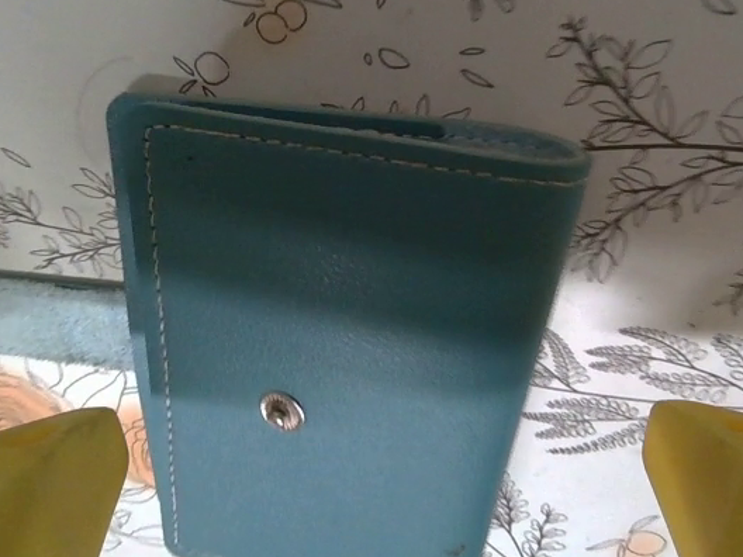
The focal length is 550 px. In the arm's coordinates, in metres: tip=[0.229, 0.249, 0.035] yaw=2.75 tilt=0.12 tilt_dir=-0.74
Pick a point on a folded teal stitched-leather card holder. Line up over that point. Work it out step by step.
Folded teal stitched-leather card holder: at (346, 305)
Going straight down, the gripper lands at: (386, 418)
Offset right in the picture ≈ -0.006 m
Offset up in the picture ≈ 0.023 m
Picture right, in the arm's axes = (cos(yaw), sin(yaw)) = (cos(2.75), sin(2.75)) = (-0.924, 0.382)
Picture up, in the arm's axes = (-sin(yaw), cos(yaw)) = (-0.382, -0.924)
Move = offset right · picture right + offset up · picture up = -0.006 · (-0.924, 0.382) + 0.023 · (-0.382, -0.924) = (-0.003, -0.024) m
New position = tip + move = (0.229, 0.249) + (-0.003, -0.024) = (0.226, 0.225) m
Distance to move = √((-0.003)² + (-0.024)²) = 0.024 m
Lined up before moving (within 0.02 m)? 0.024 ≥ 0.02, so no
